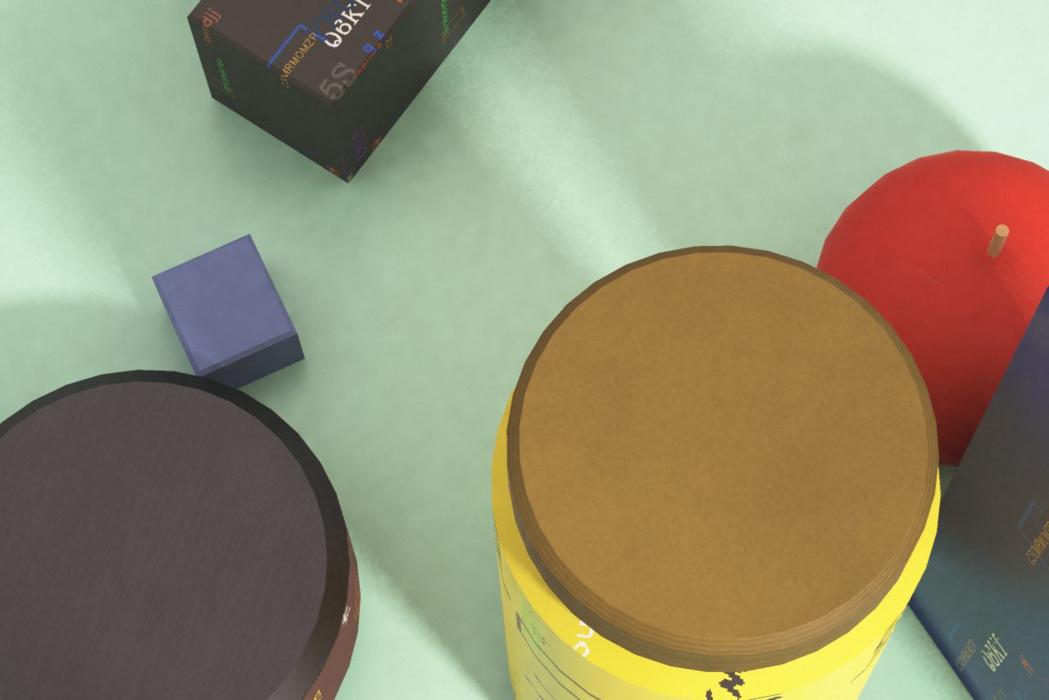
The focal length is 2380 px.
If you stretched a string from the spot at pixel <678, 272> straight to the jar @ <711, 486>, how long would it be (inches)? 1.4 inches
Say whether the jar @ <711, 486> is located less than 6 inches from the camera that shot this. no
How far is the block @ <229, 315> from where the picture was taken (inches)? 19.8 inches
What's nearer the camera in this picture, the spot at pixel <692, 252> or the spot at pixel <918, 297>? the spot at pixel <692, 252>
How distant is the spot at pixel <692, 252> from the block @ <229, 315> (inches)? 6.3 inches
